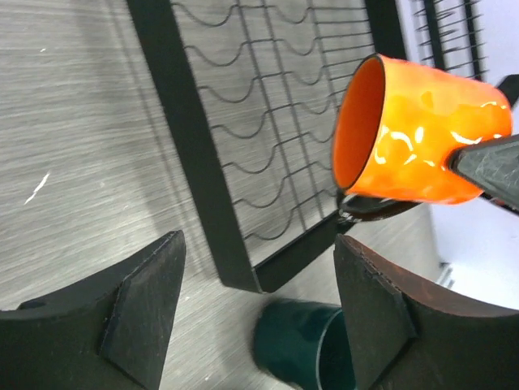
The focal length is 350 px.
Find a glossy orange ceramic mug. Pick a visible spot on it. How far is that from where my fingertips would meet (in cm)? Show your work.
Where the fingertips would meet: at (257, 239), depth ≈ 14.9 cm
Glossy orange ceramic mug: at (418, 111), depth ≈ 19.1 cm
Forward = object depth - fingertip depth = 19.1 - 14.9 = 4.2 cm
Right of the fingertips ≈ 8.7 cm
Down from the fingertips ≈ -6.4 cm
Straight-line distance = sqrt(forward^2 + right^2 + down^2) = sqrt(4.2^2 + 8.7^2 + (-6.4)^2) = 11.6 cm
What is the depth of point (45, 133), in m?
0.237
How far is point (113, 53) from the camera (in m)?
0.274
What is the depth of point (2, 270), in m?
0.215
